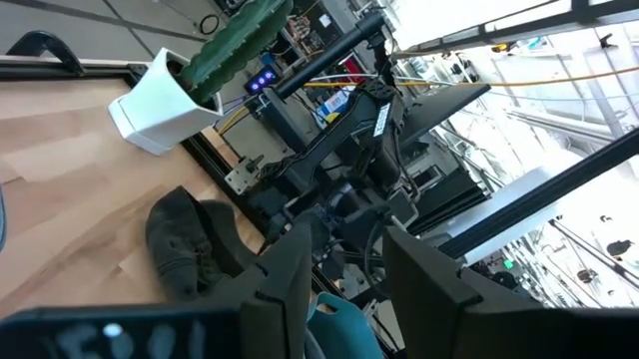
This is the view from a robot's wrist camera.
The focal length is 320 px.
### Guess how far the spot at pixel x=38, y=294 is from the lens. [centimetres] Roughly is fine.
I'd say 33 centimeters.

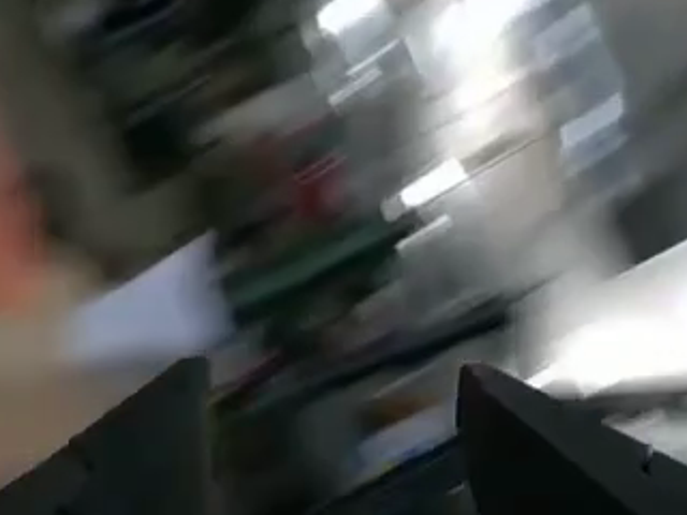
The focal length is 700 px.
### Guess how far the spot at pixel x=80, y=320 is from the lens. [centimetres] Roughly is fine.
I'd say 55 centimeters.

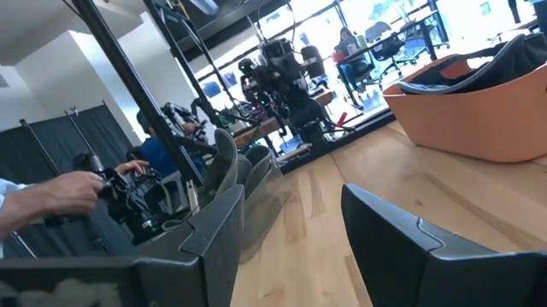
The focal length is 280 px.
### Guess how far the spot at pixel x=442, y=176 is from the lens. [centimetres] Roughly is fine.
I'd say 42 centimeters.

